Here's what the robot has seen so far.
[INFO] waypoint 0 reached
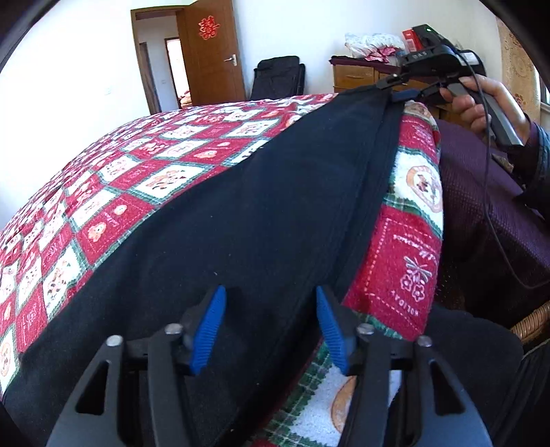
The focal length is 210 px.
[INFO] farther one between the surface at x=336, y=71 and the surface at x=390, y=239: the surface at x=336, y=71
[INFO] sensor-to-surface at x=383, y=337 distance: 64 mm
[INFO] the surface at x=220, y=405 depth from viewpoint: 79 mm
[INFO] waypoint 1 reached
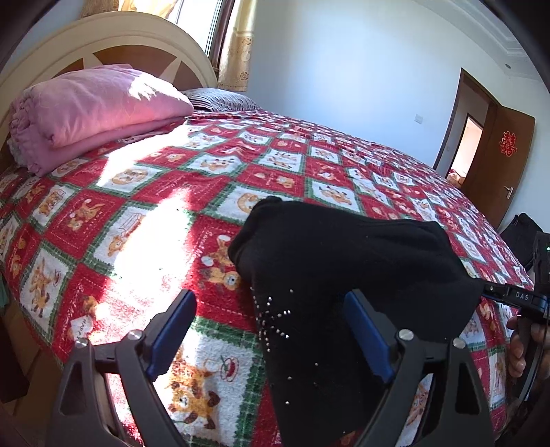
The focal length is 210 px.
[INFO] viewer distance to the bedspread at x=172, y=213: 201 mm
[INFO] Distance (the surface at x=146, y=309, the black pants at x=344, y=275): 140 mm
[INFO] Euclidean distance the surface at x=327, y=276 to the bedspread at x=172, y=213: 163 mm
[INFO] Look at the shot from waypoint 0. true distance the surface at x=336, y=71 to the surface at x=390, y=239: 1504 mm
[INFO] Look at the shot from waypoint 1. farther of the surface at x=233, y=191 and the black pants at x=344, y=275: the surface at x=233, y=191
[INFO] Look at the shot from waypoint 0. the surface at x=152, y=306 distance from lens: 114 mm
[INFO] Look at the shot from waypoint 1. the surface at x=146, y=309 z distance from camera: 128 mm
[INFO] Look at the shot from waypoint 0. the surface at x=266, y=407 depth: 84 mm
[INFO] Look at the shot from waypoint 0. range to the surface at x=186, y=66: 2073 mm
